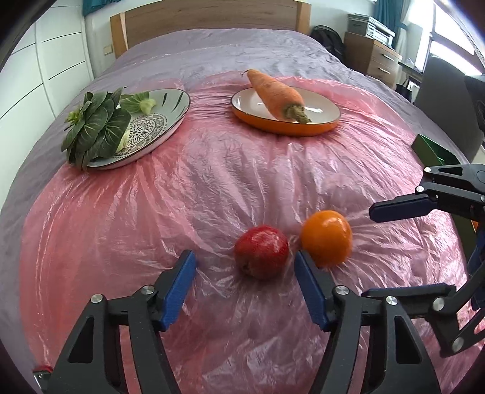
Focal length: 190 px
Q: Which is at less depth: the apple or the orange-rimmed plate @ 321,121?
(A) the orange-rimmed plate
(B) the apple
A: B
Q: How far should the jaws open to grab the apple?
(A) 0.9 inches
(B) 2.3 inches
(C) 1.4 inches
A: C
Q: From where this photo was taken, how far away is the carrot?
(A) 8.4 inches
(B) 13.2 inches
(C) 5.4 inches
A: A
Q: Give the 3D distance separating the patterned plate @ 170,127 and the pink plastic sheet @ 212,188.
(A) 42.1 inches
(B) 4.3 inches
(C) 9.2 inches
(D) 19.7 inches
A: B
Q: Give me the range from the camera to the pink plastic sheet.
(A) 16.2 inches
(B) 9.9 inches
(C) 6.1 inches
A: C
